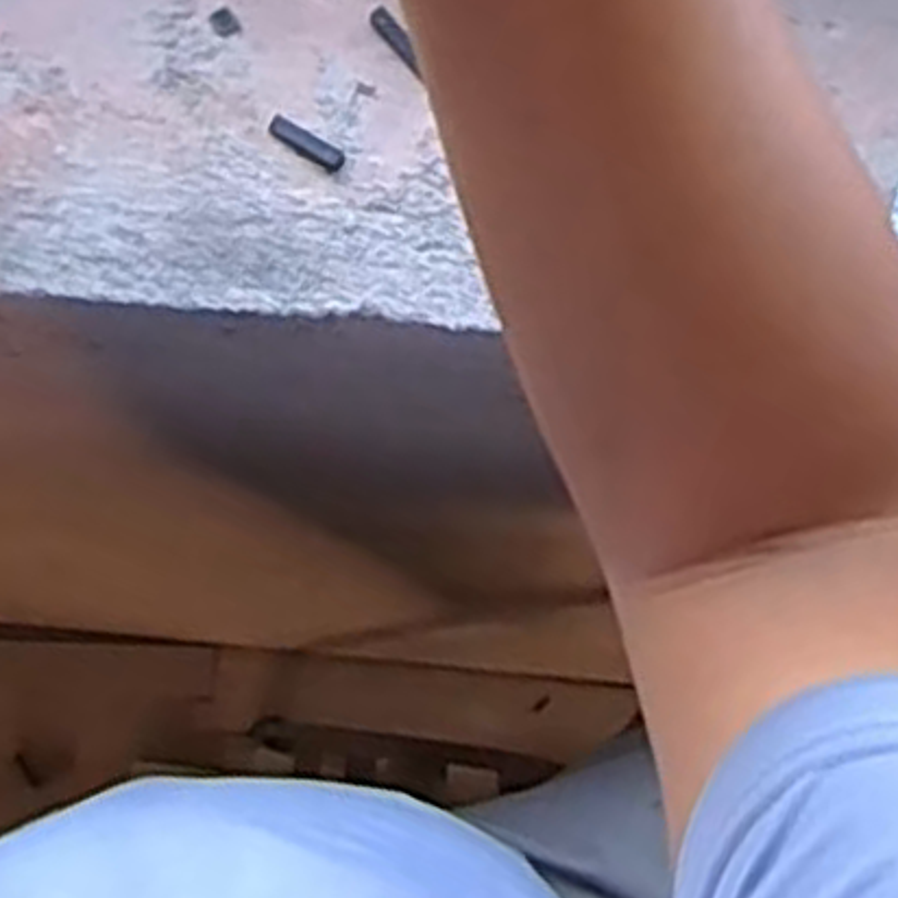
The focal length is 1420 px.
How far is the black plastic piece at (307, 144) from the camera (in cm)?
56.1
